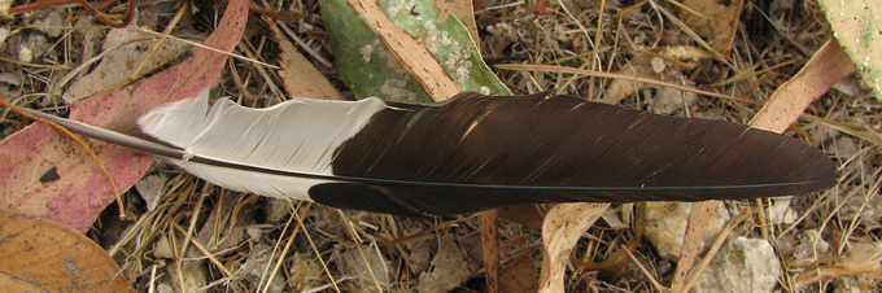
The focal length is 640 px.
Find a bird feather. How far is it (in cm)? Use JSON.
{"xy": [476, 154], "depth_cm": 13.4}
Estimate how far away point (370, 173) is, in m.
0.140
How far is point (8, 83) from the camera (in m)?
0.161
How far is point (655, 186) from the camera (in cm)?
12.8
